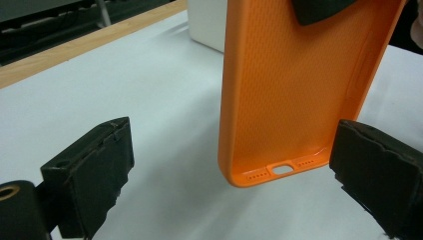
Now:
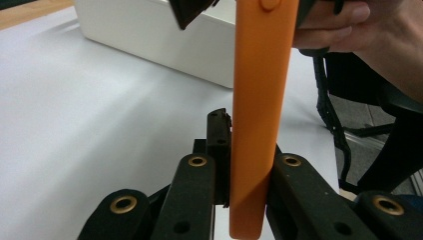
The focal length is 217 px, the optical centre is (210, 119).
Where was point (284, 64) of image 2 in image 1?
moved
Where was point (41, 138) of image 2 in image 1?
[153, 124]
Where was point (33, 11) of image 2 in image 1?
[153, 17]
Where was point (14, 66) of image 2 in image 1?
[139, 62]
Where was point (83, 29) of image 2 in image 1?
[190, 31]
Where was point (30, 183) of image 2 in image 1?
[144, 160]
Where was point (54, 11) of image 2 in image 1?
[168, 16]
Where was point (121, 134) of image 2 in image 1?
[215, 130]
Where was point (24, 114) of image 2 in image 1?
[143, 102]
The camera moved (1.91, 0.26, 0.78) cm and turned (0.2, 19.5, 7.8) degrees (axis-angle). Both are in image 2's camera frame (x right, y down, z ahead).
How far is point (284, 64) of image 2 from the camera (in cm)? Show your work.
In image 1: it moved, so can't triangulate
Depth ≈ 5.7 cm
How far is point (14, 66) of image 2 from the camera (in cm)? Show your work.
In image 1: (139, 62)
Lens distortion: small
Corrected for the turn = (139, 62) rotated by (-0.2, -19.5, -7.8) degrees = (34, 69)
Shift in x = 34 - 14 = 20 px
Pixels from centre = 34 - 210 = -176 px
Depth = (focal length · move right - pixels from centre · move ahead) / shift = (217 · 1.91 - (-176) · 0.78) / 20 = (414.47 - (-137.28)) / 20 = 551.75 / 20 = 27.6 cm
